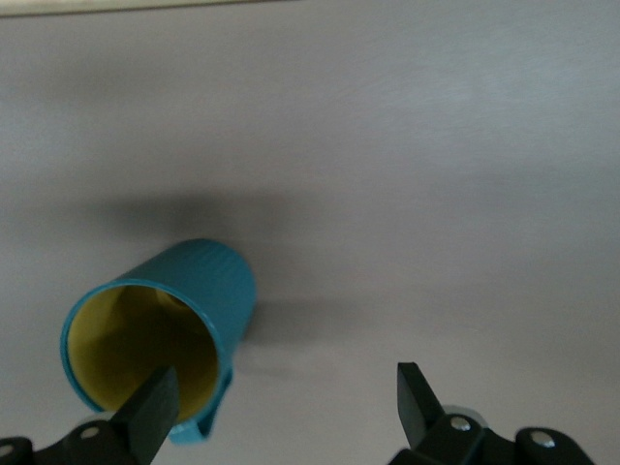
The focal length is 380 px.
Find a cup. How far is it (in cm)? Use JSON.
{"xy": [177, 310], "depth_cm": 25.8}
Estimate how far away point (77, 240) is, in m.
0.259
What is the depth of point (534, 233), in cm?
24.3
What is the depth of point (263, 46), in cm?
22.7
